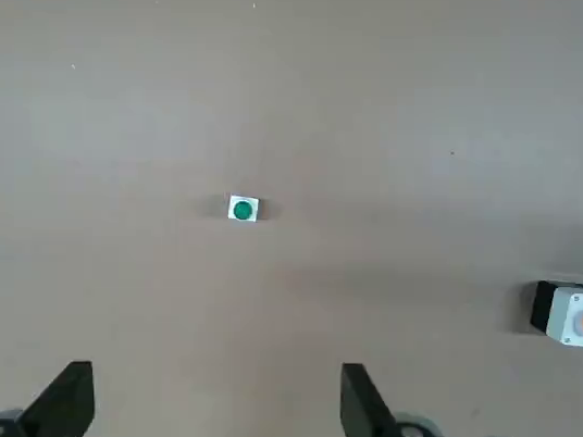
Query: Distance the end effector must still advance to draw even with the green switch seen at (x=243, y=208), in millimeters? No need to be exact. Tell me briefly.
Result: The green switch seen at (x=243, y=208): 388 millimeters.
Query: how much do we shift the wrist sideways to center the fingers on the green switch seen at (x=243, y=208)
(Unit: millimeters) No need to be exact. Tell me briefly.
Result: 3 millimeters to the right, more or less.
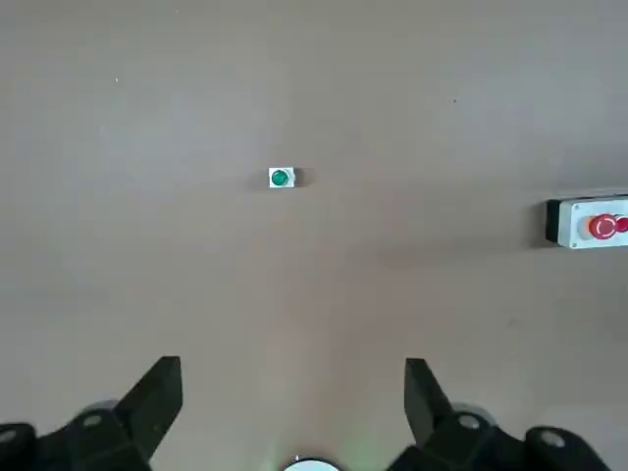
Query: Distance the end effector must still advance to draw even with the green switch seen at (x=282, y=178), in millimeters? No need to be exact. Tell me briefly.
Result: The green switch seen at (x=282, y=178): 427 millimeters.
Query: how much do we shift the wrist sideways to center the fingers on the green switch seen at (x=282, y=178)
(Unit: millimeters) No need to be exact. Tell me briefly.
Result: 49 millimeters to the left, more or less.
